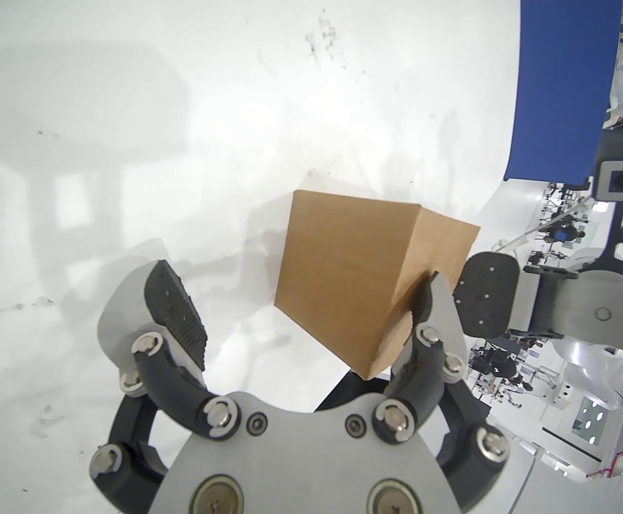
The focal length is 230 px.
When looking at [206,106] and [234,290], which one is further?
[234,290]

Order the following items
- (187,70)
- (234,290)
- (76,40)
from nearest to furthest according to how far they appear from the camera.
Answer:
(76,40) → (187,70) → (234,290)

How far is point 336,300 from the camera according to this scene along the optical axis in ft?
0.38

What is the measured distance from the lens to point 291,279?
0.475ft

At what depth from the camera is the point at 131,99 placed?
83 mm

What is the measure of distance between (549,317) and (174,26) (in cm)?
25.5

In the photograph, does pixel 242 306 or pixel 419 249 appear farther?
pixel 242 306

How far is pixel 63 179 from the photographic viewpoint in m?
0.08

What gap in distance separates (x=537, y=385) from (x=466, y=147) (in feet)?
26.75

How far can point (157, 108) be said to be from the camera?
0.09 meters

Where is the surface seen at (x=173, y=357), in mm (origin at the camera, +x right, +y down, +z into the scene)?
(-40, 29, 71)

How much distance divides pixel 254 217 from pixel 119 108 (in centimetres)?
7.2

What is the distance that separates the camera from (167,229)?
0.345 ft

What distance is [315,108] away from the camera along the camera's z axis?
0.437ft

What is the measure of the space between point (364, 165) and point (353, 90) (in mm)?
49

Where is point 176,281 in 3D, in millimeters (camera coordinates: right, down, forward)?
(-55, 8, 100)

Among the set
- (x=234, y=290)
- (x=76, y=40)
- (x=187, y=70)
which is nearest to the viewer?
(x=76, y=40)

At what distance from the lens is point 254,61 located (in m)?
0.10

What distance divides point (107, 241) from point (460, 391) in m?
0.14

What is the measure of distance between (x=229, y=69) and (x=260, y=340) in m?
0.15

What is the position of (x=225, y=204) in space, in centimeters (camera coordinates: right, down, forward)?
(-4.0, -3.0, 11.8)

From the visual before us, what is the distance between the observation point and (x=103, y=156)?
3.27 inches

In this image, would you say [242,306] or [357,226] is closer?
[357,226]
